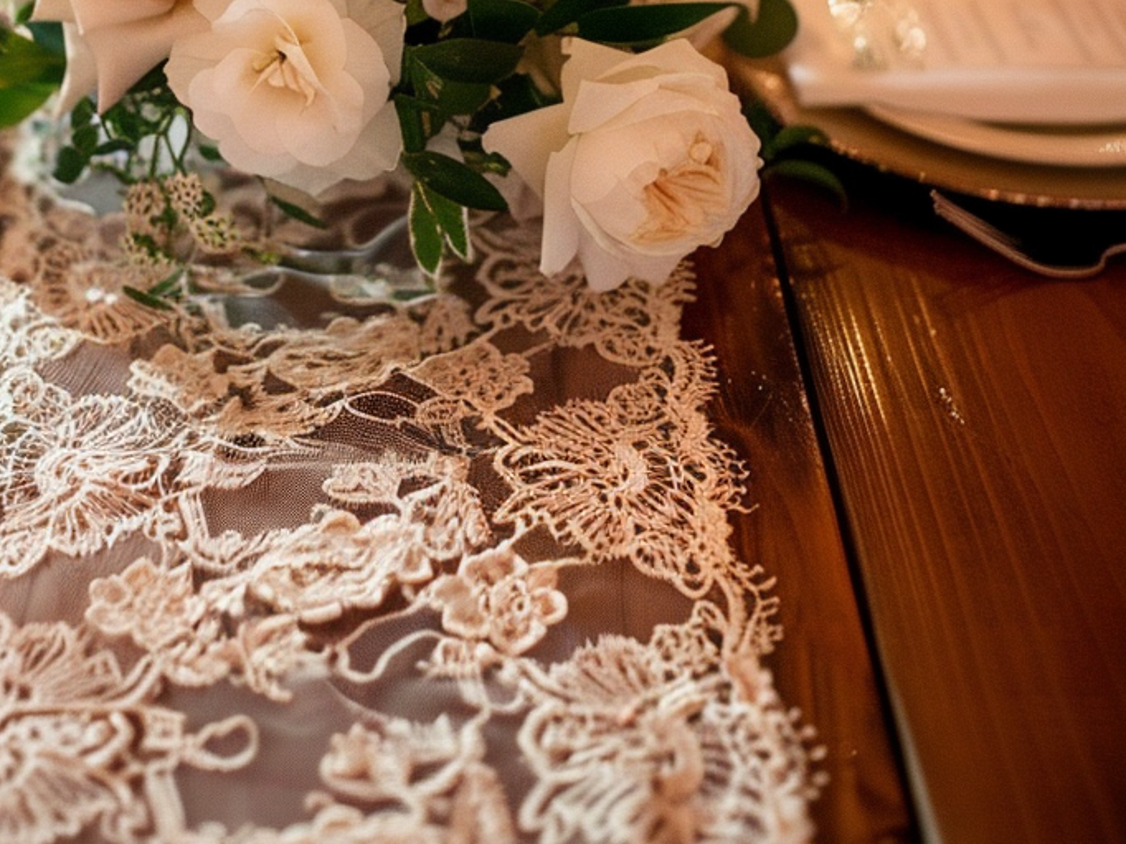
Before the grasp: does the white ranunculus @ <633, 162> fit within a 15 centimeters grip aperture? Return a boolean.
=> true
